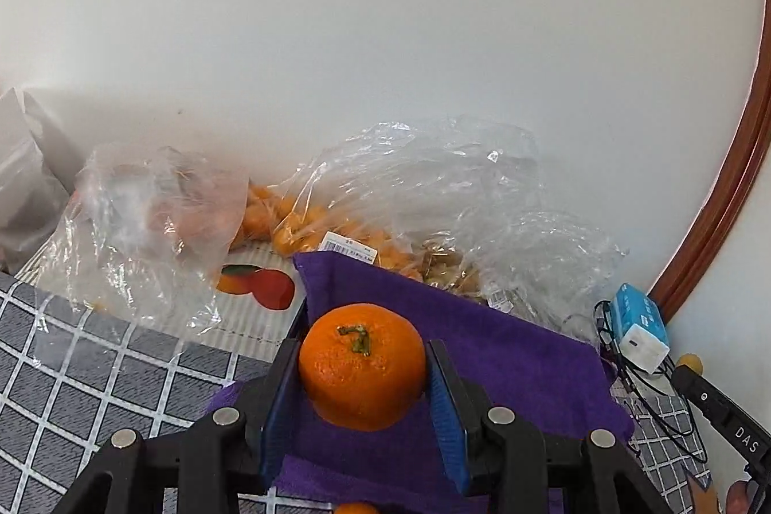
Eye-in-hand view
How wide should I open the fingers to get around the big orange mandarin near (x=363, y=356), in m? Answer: About 0.039 metres across.
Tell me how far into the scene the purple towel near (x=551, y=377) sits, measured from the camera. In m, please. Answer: Around 0.331 metres.
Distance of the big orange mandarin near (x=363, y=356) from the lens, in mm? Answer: 100 millimetres from the camera.
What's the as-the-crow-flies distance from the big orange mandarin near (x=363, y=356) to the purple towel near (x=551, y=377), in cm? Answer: Straight line: 32.5 centimetres.
